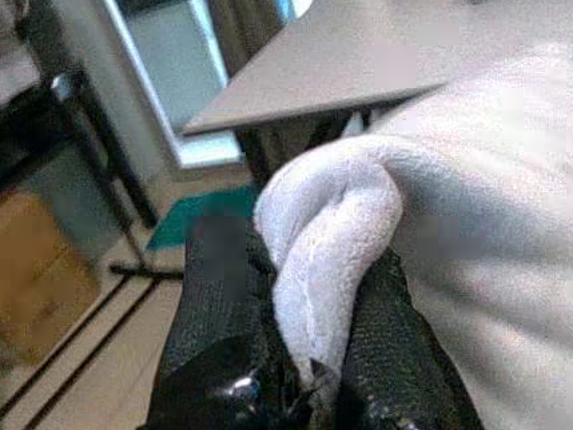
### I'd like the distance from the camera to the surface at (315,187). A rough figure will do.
72 millimeters from the camera.

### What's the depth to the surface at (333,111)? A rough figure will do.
644 millimeters or so.

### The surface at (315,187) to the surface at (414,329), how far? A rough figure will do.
21 millimeters

